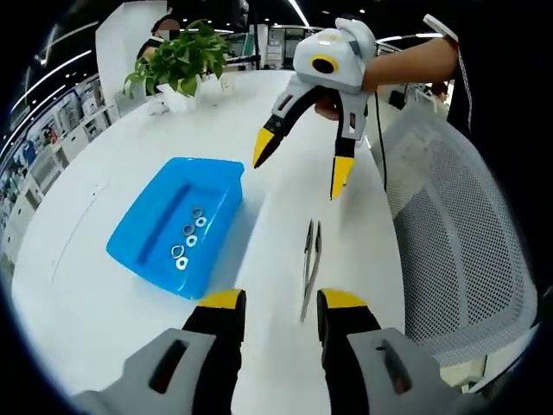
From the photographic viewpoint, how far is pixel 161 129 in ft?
1.437

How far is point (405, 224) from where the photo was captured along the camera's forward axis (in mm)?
262

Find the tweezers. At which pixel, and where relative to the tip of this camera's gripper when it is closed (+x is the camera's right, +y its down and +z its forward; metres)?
[310, 264], offset (0.029, 0.003, 0.078)

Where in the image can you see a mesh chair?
(449, 225)

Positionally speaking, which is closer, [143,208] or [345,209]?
[143,208]

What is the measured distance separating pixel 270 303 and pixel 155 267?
0.140 metres

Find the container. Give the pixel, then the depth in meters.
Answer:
[143,259], 0.174 meters

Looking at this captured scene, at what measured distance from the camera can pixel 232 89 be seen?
634mm

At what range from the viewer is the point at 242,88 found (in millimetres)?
737

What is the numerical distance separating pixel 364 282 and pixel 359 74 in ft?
0.718

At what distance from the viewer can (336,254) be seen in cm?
20.1

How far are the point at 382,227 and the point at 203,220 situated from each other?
242mm

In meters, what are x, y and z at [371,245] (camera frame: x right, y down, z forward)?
(0.116, 0.047, 0.209)

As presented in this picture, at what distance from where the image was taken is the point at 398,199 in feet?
0.977

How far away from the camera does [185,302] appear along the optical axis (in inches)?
6.08

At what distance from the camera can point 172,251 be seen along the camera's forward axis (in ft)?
0.611

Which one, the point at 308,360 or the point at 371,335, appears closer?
the point at 371,335

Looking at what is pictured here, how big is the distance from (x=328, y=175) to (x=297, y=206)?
8.9 cm

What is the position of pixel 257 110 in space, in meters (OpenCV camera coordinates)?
(-0.070, -0.298, 0.497)

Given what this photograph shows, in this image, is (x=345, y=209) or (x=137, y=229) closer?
(x=137, y=229)
